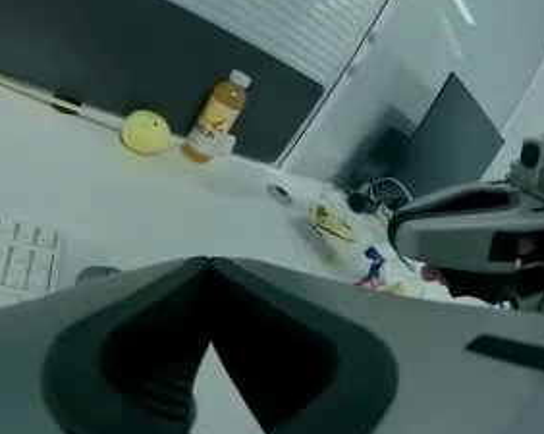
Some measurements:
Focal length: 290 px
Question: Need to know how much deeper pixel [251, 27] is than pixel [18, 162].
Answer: 18.9 centimeters farther.

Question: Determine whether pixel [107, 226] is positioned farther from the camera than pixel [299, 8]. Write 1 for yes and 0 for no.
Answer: 0

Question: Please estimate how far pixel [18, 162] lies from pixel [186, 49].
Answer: It comes to 31.2 centimeters.

